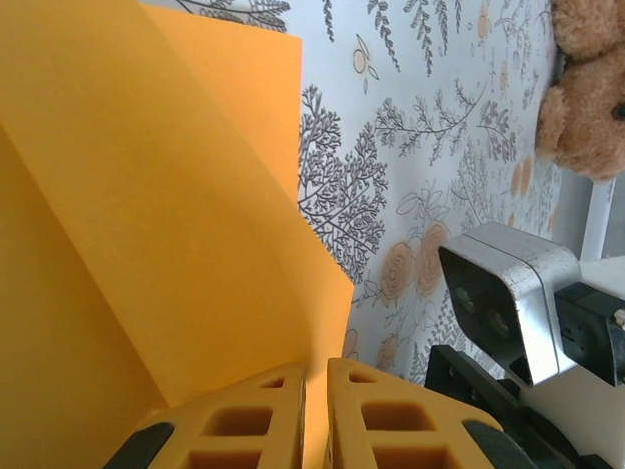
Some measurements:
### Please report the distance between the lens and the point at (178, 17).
75 millimeters

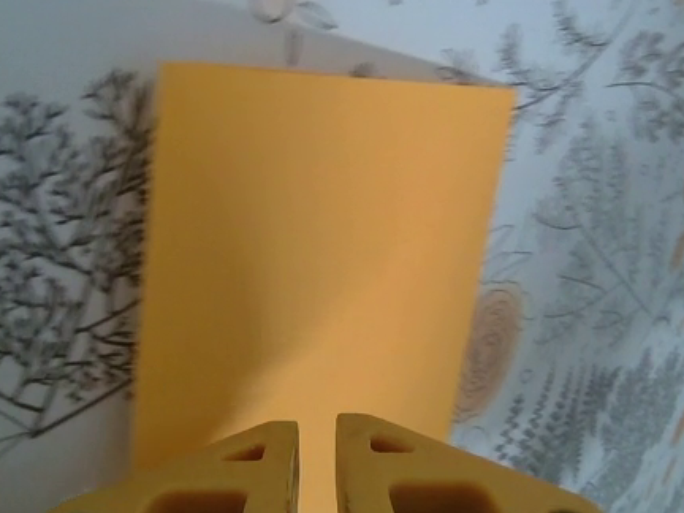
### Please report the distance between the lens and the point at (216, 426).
104 millimeters

